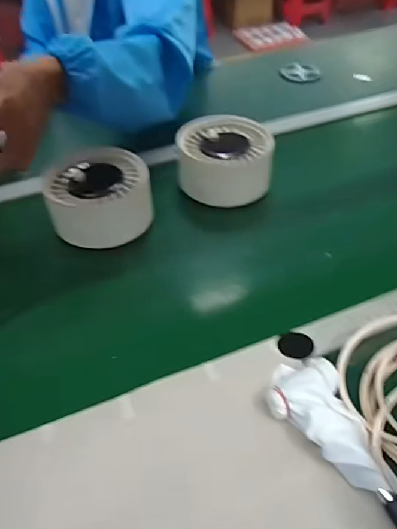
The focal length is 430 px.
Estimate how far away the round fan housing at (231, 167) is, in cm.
66.1
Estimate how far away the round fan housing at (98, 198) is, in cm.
60.6
